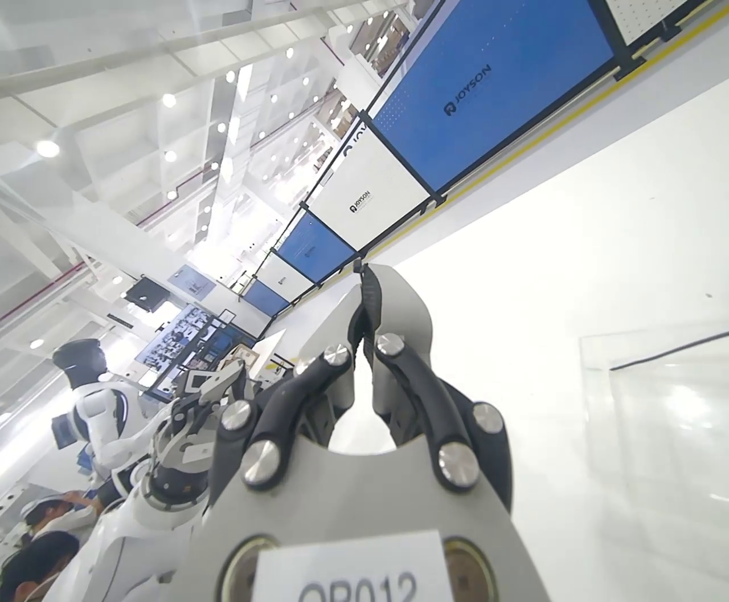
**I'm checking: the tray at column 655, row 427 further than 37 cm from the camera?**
no

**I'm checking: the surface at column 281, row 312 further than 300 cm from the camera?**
yes

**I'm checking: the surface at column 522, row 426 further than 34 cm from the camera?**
no

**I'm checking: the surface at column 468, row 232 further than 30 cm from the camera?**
yes

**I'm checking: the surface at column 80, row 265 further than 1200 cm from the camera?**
no

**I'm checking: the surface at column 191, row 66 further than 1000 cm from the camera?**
no

